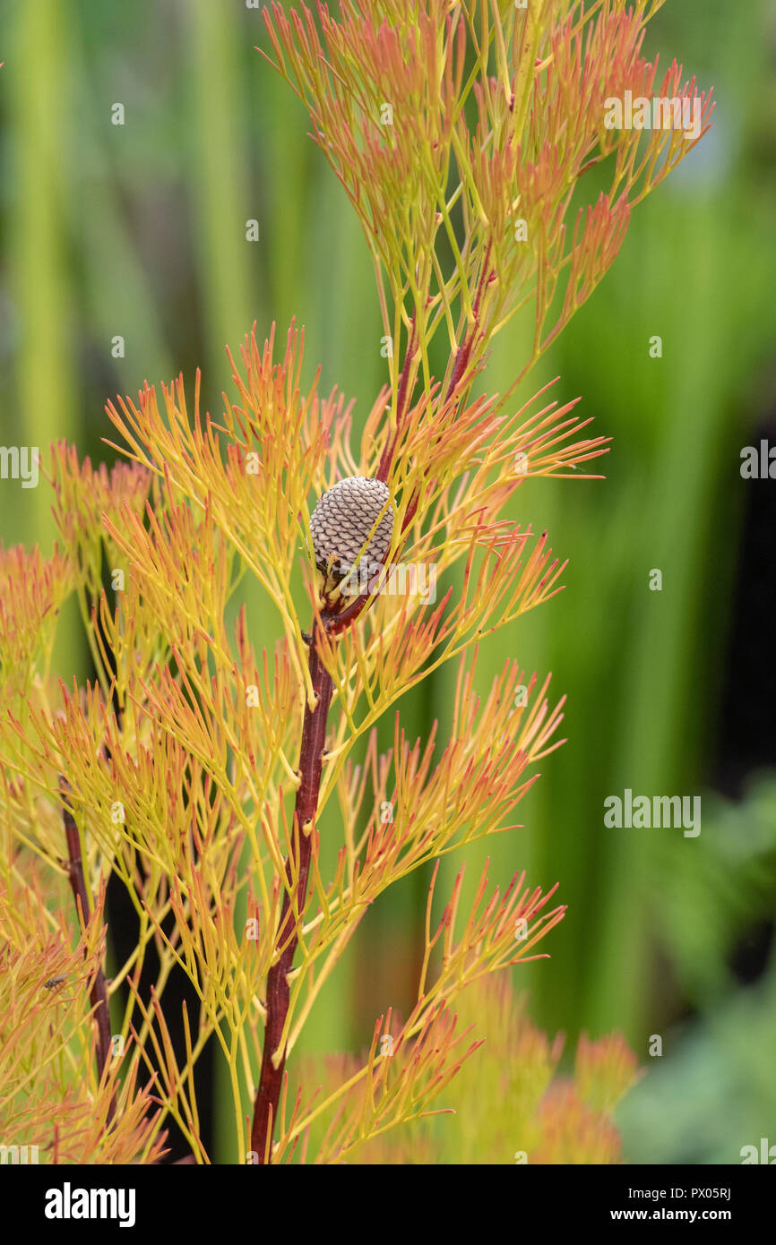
the seed cone at (351, 526) breadth	1.5 centimeters
the seed cone at (351, 526) depth (from camera)	29.4 centimeters
measured depth of the side branch at (85, 919)	34.1 centimeters
